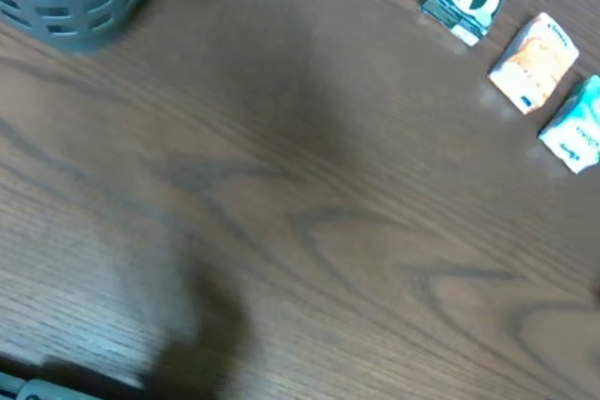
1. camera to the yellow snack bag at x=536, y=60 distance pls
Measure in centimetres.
Approximately 42.4 cm.
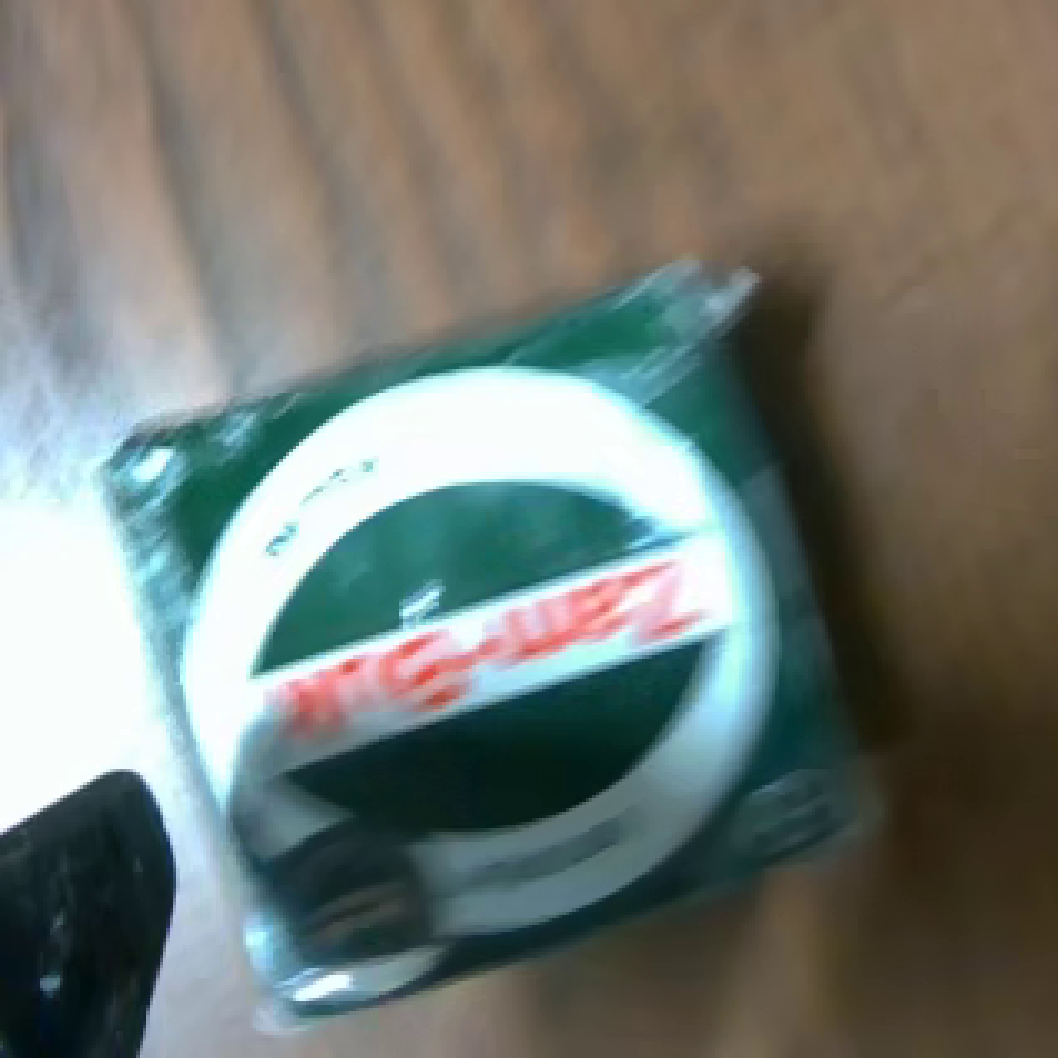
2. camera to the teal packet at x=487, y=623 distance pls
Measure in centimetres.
Approximately 11.0 cm.
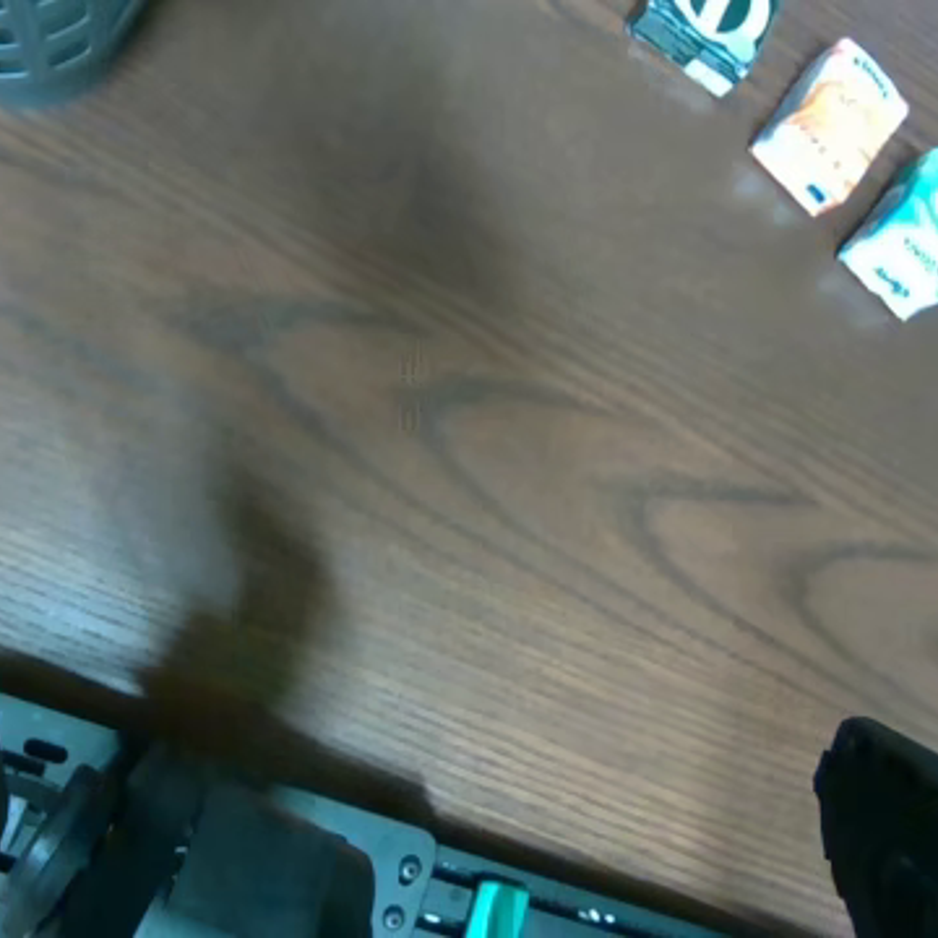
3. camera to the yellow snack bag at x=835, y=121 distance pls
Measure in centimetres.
Approximately 42.4 cm.
